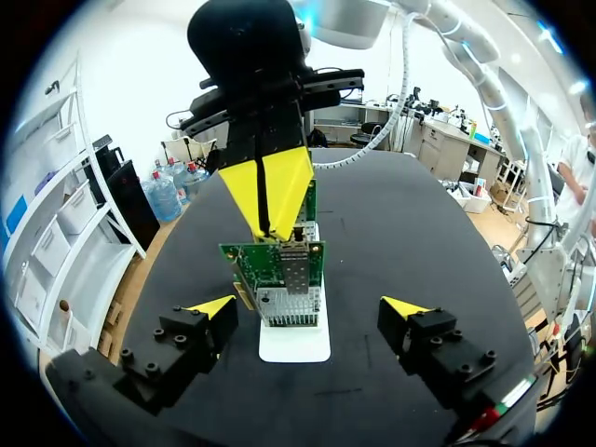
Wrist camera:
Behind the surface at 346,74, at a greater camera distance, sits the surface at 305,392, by 4 cm.
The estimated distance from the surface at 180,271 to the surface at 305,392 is 26 cm.
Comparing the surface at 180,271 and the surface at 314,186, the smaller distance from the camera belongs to the surface at 314,186.
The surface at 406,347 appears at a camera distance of 7 cm.
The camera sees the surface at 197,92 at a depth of 222 cm.
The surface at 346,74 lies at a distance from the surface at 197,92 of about 345 cm.
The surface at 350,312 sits 23 cm from the camera.
